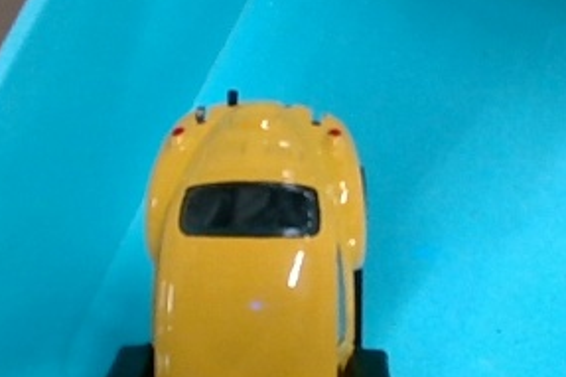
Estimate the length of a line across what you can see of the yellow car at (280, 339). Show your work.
Physical size ≈ 3.8 cm
Opposite edges: (155, 338), (356, 341)
Apparent size = √((356 - 155)² + (341 - 338)²) = 201 px
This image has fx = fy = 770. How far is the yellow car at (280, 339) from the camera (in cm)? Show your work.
Depth = focal length × physical size / apparent size = 770 × 3.8 / 201 = 14.6 cm
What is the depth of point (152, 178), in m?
0.153
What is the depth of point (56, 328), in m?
0.243
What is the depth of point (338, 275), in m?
0.143
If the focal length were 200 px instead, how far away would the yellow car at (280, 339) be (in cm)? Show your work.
Depth = focal length × physical size / apparent size = 200 × 3.8 / 201 = 3.8 cm
